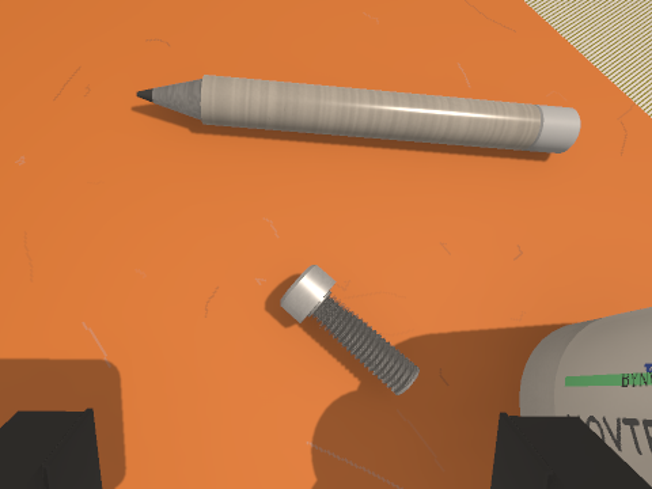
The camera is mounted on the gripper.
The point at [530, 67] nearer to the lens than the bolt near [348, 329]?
no

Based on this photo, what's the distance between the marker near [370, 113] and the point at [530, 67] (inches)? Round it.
3 inches

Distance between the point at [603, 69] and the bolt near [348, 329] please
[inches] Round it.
65 inches

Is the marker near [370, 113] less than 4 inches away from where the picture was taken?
no

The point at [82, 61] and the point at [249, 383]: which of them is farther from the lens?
the point at [82, 61]

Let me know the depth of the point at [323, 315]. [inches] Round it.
5 inches

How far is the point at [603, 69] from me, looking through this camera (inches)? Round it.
56 inches

